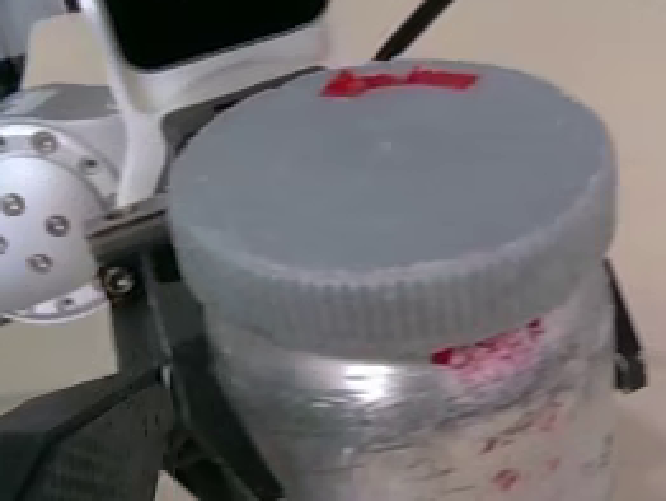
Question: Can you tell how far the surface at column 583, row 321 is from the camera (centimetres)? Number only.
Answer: 10.4

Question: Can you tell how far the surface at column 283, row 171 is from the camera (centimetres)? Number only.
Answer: 11.1

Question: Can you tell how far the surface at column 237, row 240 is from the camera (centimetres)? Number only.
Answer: 10.1

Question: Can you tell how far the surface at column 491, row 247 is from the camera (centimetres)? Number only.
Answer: 9.3

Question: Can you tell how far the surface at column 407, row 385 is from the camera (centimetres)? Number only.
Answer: 10.0

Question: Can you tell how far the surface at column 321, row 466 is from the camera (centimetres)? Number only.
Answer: 10.9

